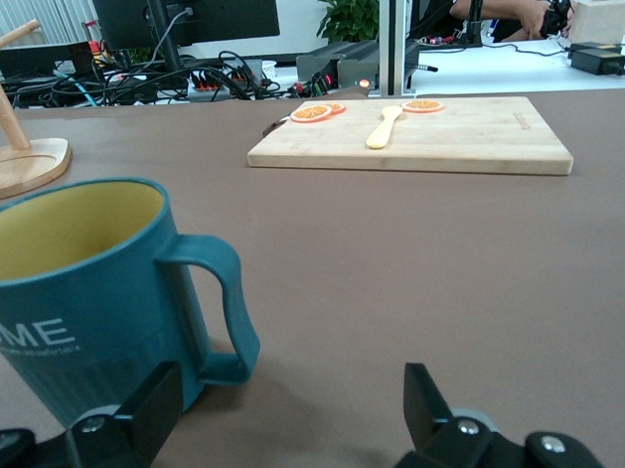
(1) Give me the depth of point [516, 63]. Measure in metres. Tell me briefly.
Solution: 0.881 metres, roughly.
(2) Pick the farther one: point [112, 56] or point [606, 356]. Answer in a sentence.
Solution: It's point [112, 56].
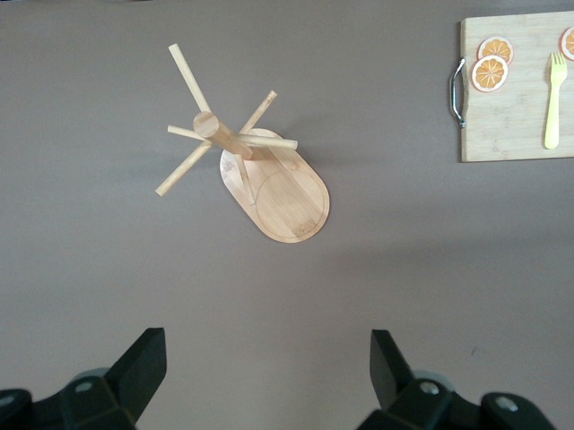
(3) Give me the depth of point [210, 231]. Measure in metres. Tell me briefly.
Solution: 0.622 metres, roughly.
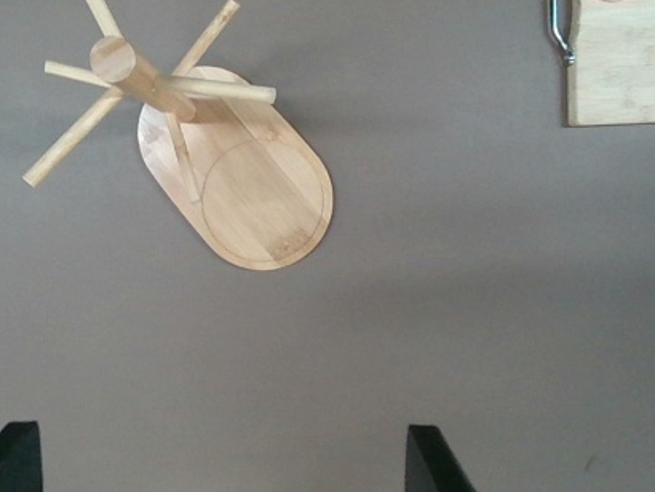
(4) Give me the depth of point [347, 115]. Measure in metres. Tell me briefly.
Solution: 0.613 metres, roughly.
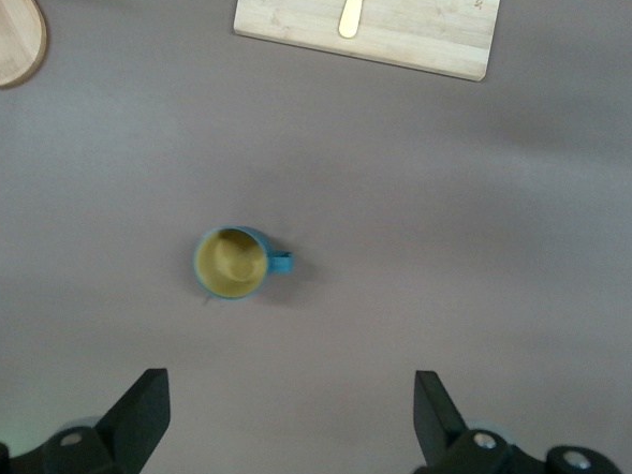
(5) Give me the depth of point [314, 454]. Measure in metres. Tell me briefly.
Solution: 0.570 metres, roughly.
